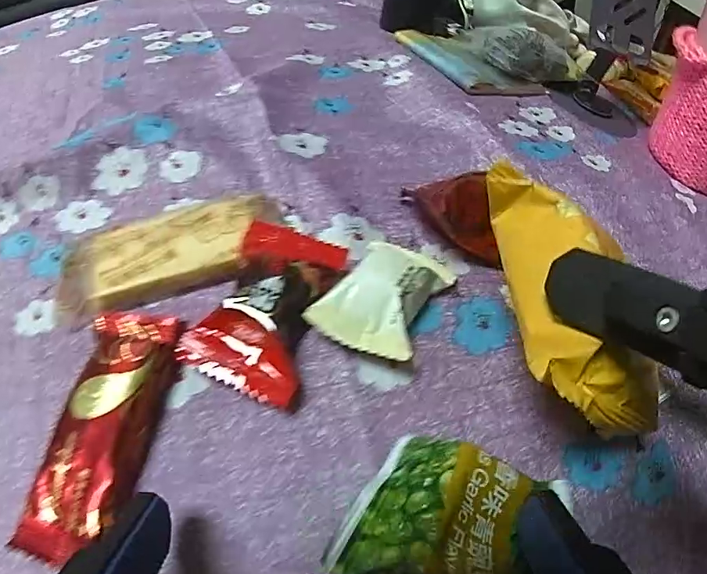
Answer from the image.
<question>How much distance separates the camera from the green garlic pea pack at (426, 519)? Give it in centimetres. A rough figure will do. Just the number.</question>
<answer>10</answer>
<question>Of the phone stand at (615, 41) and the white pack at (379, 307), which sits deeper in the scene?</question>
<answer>phone stand</answer>
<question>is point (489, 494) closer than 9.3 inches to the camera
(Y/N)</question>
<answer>Y</answer>
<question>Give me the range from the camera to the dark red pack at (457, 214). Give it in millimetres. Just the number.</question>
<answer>171</answer>
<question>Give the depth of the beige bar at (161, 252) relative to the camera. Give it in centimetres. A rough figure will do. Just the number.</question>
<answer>17</answer>
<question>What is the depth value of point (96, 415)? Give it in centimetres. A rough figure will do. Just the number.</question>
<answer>12</answer>
